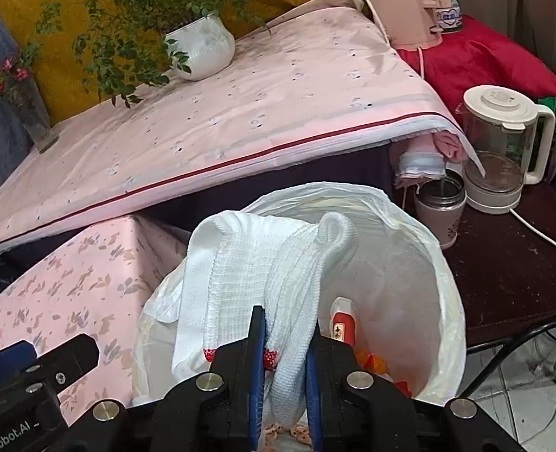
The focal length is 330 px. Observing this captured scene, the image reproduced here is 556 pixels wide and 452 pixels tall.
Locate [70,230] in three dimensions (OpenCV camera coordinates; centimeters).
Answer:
(-35.1, 0.5, 49.2)

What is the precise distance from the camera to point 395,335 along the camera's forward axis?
337 millimetres

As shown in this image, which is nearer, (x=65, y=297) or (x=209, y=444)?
(x=209, y=444)

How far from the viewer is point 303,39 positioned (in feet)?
2.24

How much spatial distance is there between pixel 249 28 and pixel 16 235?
2.641 ft

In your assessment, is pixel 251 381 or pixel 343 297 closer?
pixel 251 381

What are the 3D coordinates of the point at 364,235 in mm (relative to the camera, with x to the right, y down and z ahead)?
(76, 8, 291)

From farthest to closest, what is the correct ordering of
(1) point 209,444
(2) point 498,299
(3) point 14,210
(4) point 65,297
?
(3) point 14,210 > (2) point 498,299 > (4) point 65,297 > (1) point 209,444

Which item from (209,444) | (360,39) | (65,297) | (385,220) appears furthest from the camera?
(360,39)

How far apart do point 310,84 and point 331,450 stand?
48.8 cm

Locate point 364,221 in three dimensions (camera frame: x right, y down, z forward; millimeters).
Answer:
(73, -4, 279)

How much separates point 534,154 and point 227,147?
57.1cm

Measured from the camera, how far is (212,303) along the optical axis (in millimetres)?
132

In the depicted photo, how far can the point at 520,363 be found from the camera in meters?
0.71

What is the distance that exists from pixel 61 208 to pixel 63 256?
8.9 cm

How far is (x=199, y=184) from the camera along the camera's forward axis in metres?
0.41

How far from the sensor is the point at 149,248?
1.492 feet

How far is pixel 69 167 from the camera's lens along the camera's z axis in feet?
2.14

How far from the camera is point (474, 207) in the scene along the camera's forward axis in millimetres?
569

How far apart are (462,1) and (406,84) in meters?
0.70

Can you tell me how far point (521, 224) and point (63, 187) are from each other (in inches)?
34.24

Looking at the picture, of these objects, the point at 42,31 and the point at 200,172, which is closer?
the point at 200,172

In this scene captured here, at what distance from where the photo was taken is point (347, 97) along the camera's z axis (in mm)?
383
